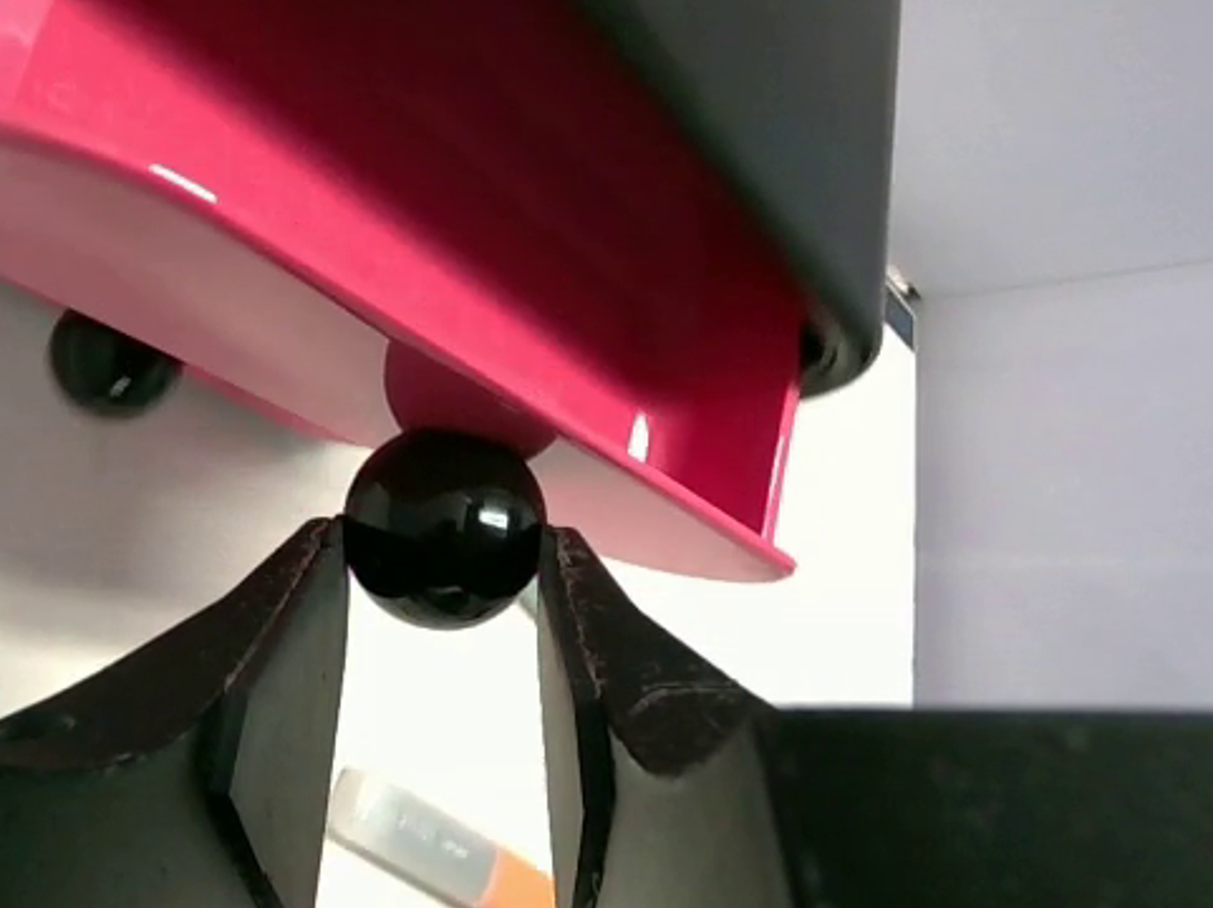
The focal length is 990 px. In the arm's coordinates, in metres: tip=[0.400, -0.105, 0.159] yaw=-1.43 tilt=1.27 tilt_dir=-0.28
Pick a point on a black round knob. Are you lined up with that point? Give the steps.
Black round knob: pixel (442, 508)
Where the gripper would land if it went straight down: (442, 547)
Offset right in the image: about -0.009 m
Offset up in the image: about 0.004 m
Image right, in the arm's axes = (cos(yaw), sin(yaw)) = (cos(-1.43), sin(-1.43)) = (0.140, -0.990)
Image up, in the arm's axes = (-sin(yaw), cos(yaw)) = (0.990, 0.140)
Move = offset right * image right + offset up * image up = -0.009 * (0.140, -0.990) + 0.004 * (0.990, 0.140) = (0.003, 0.009) m
New position = tip + move = (0.400, -0.105) + (0.003, 0.009) = (0.403, -0.096) m
Length of the move = sqrt(0.003^2 + 0.009^2) = 0.009 m
Lined up (within 0.02 m)? 0.009 < 0.02, so yes
